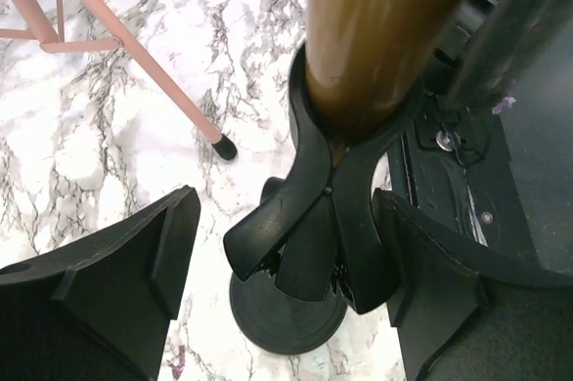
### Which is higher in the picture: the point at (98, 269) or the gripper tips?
the gripper tips

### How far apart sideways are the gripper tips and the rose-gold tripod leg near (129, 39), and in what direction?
left: 13.7 centimeters

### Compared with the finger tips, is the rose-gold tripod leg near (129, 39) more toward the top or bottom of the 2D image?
top

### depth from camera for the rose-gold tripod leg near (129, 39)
31.8 centimeters

